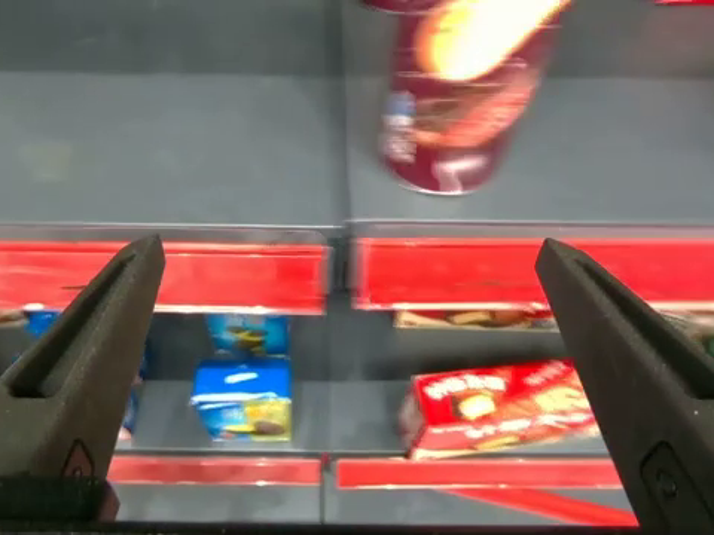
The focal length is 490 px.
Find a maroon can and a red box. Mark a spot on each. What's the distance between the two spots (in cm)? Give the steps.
Maroon can: at (475, 43), depth ≈ 18.7 cm
Red box: at (485, 409), depth ≈ 46.5 cm
Gap in the image plane ≈ 24.5 cm
Depth gap = 46.5 − 18.7 = 27.8 cm
Total distance = √(gap in the image plane² + depth gap²) = √(24.5² + 27.8²) = 37.1 cm
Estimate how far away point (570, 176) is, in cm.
25.7
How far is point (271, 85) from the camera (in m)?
0.324
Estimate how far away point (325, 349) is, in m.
0.609
